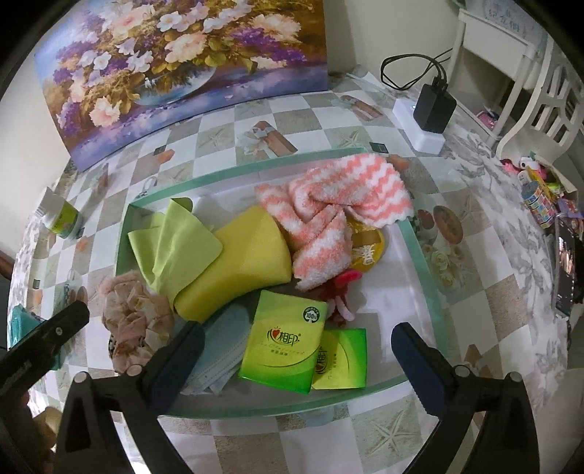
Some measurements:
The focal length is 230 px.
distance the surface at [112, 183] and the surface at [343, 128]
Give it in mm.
Approximately 394 millimeters.
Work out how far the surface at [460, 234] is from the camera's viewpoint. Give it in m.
Approximately 0.213 meters.
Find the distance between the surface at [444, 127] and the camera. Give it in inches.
Approximately 9.0 inches.
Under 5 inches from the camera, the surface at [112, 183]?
No.
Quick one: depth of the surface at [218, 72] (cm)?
Approximately 27.4 centimeters.
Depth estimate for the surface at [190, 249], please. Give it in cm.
Approximately 17.3 centimeters.
